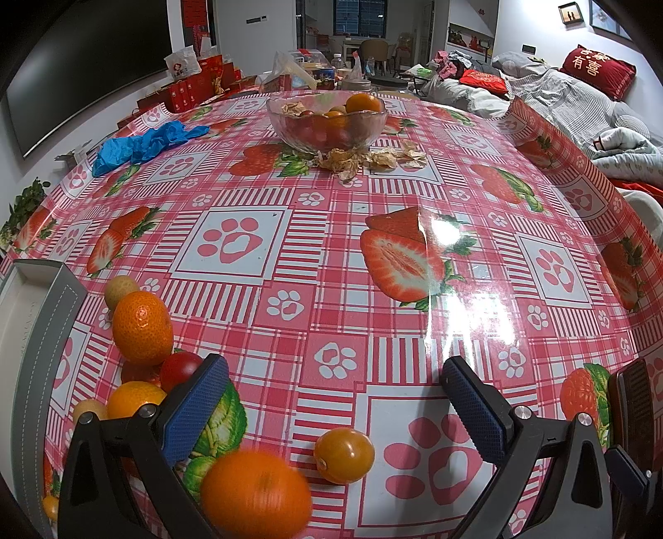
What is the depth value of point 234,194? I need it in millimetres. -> ~195 millimetres
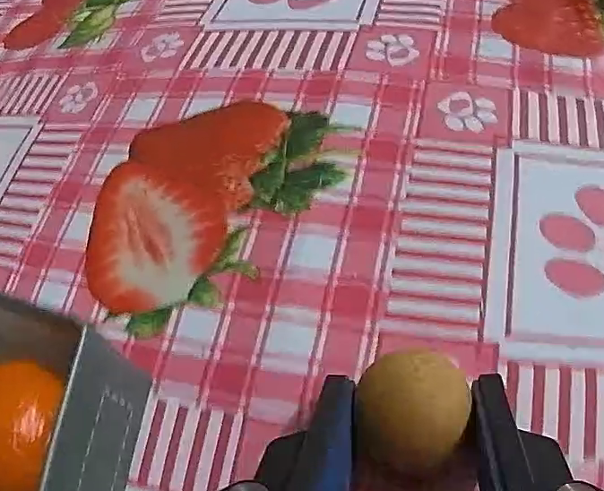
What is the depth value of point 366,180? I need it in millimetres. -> ~163 millimetres
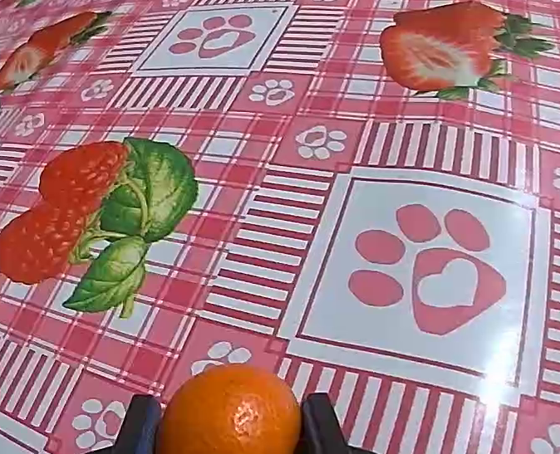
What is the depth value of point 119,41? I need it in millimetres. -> ~281 millimetres
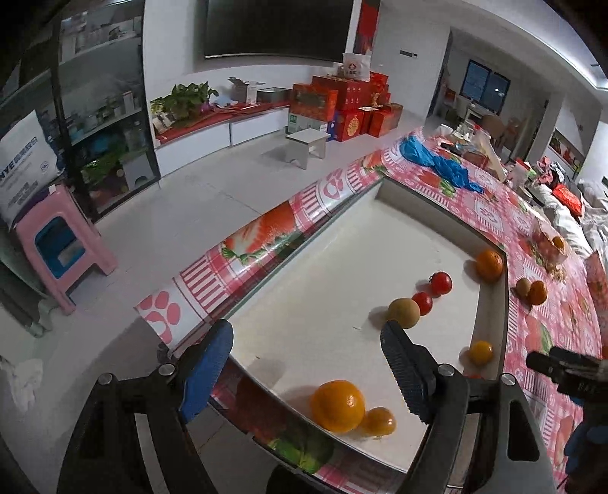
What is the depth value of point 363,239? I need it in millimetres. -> ~255 millimetres
